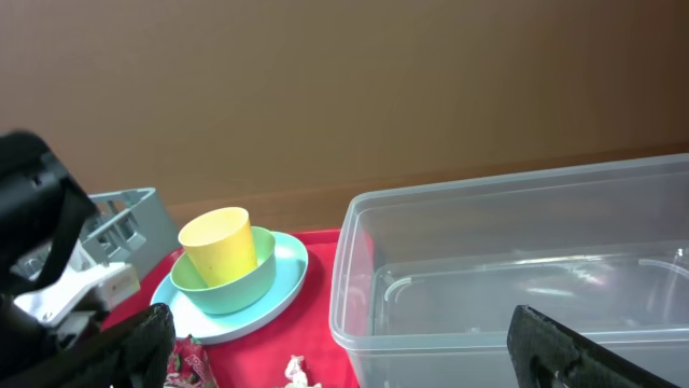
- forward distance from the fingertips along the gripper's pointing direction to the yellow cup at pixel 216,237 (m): 0.23
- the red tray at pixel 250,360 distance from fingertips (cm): 26
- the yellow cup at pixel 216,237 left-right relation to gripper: left
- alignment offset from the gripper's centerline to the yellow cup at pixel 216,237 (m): left 0.13 and down 0.12
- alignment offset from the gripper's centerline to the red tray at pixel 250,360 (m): left 0.08 and down 0.20
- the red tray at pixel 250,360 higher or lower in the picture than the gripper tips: lower
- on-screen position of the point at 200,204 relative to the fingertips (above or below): above
